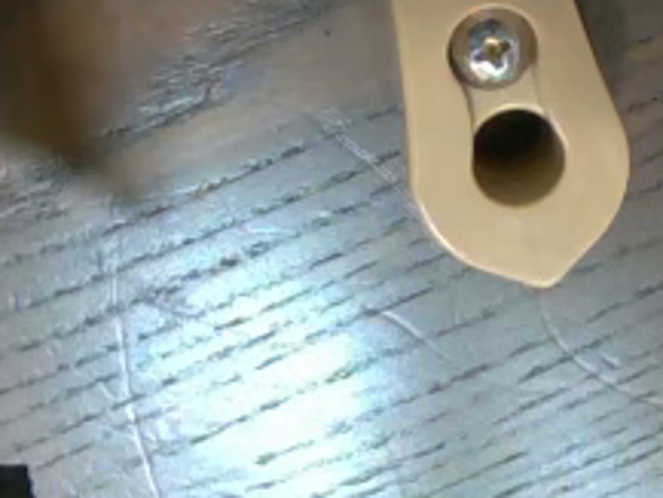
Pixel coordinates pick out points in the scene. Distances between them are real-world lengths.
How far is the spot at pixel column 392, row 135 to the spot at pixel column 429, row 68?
Around 20 mm.

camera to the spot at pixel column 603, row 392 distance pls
Around 140 mm.

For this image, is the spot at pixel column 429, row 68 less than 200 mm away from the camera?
Yes.

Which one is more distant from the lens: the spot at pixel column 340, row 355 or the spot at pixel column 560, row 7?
The spot at pixel column 340, row 355.

